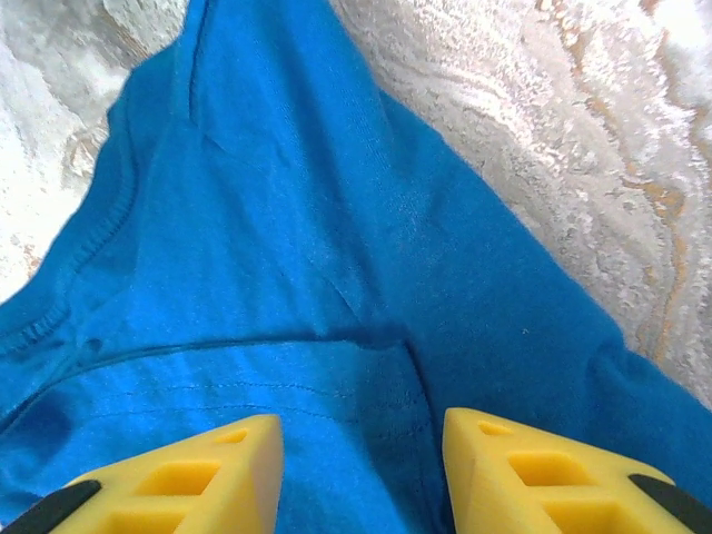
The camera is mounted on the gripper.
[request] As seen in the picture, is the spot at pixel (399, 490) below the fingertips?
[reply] yes
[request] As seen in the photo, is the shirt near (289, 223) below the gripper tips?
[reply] no
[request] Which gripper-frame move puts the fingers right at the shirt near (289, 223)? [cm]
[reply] left: 2.1 centimetres; up: 2.8 centimetres; forward: 5.5 centimetres
